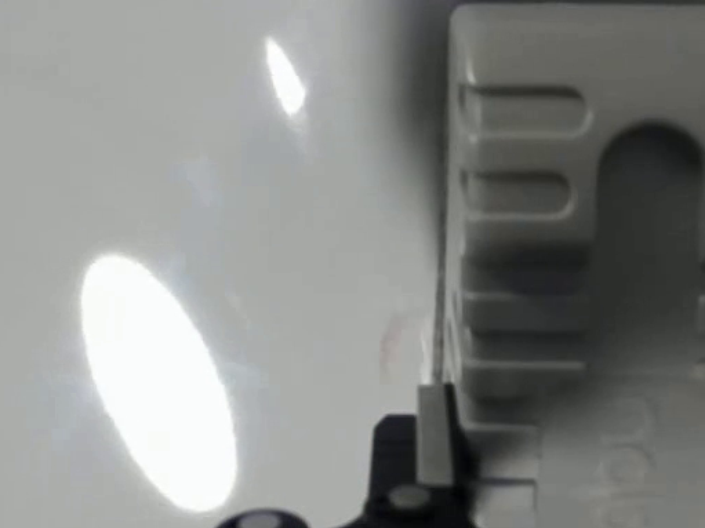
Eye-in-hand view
### Any idea how far the surface at (144, 368) is from the gray eraser at (646, 315) (centimeters)?
~10 cm.

### is the camera less than 10 cm away from the gray eraser at (646, 315)
Nope.

### What is the depth value of the surface at (69, 341) (centimeters)?
~19 cm.

### At what distance from the camera does the surface at (311, 66) appear (centimeters)?
~17 cm.

### The surface at (385, 495) further away than the surface at (75, 429)?
Nope.

### the camera and the surface at (28, 313) more than 9 cm apart?
Yep.

